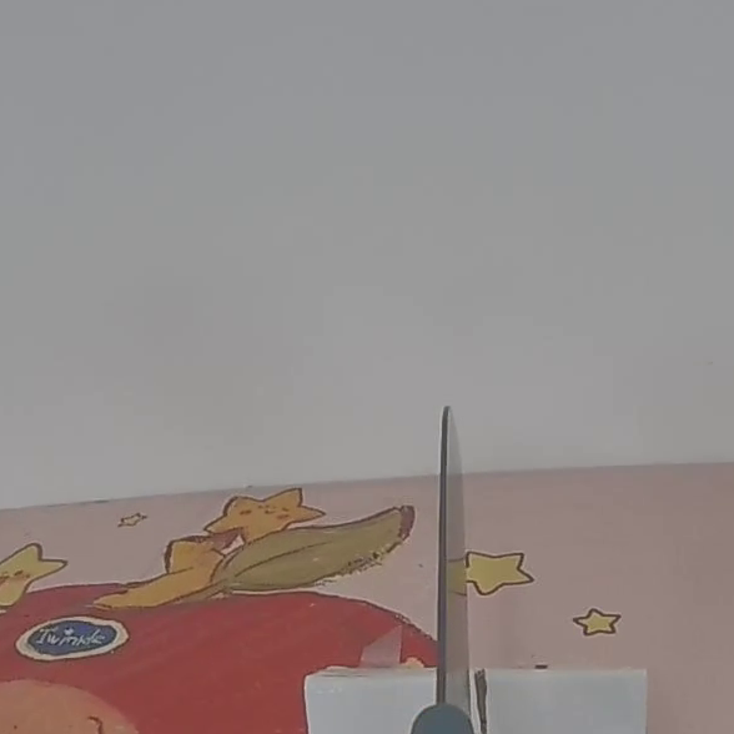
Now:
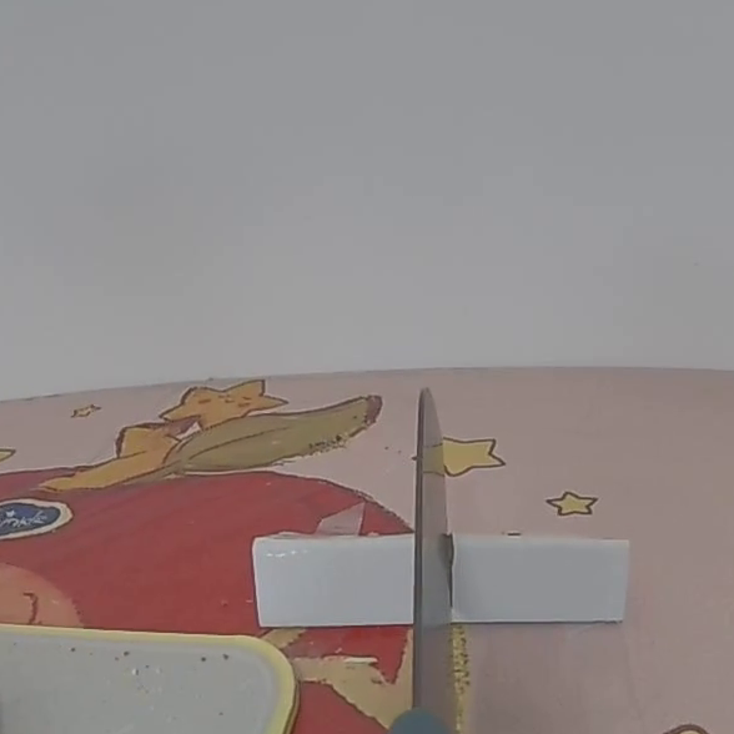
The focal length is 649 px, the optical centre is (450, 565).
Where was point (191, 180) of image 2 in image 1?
[226, 301]
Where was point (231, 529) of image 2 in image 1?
[279, 655]
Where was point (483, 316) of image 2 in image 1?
[508, 423]
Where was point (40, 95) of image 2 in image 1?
[78, 219]
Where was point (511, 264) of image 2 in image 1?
[532, 373]
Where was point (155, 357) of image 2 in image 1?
[196, 467]
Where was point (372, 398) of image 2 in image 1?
[405, 509]
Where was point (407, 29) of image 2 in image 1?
[424, 153]
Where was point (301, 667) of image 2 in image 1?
out of view
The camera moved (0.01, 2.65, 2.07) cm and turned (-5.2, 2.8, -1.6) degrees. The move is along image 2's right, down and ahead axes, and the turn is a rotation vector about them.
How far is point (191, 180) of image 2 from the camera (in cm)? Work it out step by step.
In image 1: (226, 301)
Lens distortion: too large to triangulate
Depth ≈ 34.5 cm
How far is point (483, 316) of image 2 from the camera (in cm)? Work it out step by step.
In image 1: (508, 423)
Lens distortion: too large to triangulate
Depth ≈ 39.4 cm
